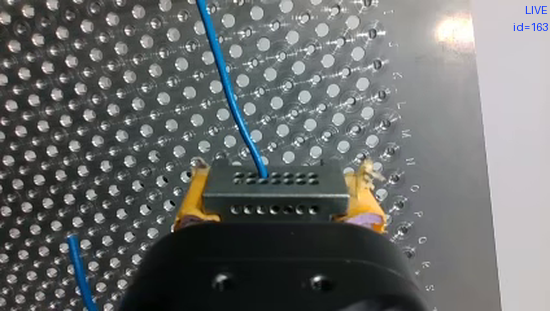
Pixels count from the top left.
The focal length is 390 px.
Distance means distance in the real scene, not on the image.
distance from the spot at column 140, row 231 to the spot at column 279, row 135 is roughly 13.8 cm
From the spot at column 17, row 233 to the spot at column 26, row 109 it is 11.0 cm.
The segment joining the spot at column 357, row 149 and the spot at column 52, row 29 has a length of 23.5 cm.
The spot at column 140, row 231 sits 31.2 cm from the camera.
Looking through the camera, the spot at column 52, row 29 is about 28.1 cm away.
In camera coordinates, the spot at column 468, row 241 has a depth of 28.0 cm.
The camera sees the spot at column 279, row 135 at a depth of 27.9 cm.
